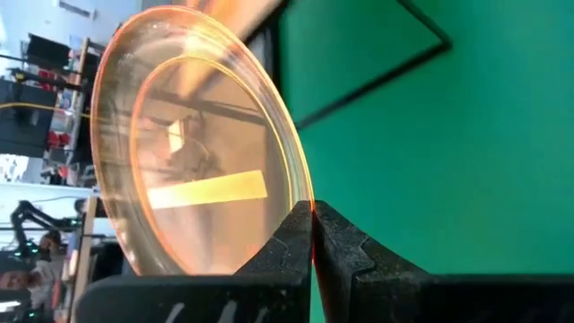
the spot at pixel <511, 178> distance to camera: 19.2 cm
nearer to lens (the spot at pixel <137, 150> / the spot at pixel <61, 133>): the spot at pixel <137, 150>
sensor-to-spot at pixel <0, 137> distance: 188.3 cm
